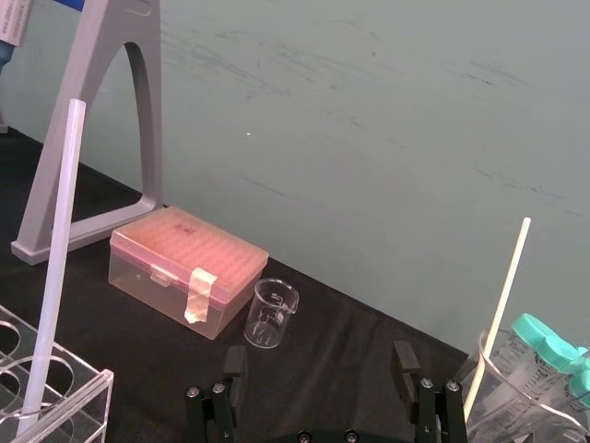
Looking through the camera, the spot at (387, 77) is about 59.4 cm away.
Looking through the camera, the spot at (483, 174) is about 59.3 cm away.
Between the spot at (454, 389) and the spot at (64, 109), the object deeper in the scene is the spot at (64, 109).
The spot at (487, 264) has a depth from the camera of 63.6 cm.
The scene depth at the spot at (288, 215) is 73.1 cm.
The range from the camera to the spot at (309, 293) is 40.8 cm.
Measured in 3D, the distance from the spot at (487, 264) to the spot at (387, 77) is 36.6 cm.
Between the spot at (288, 215) and the spot at (64, 109), the distance is 48.0 cm.
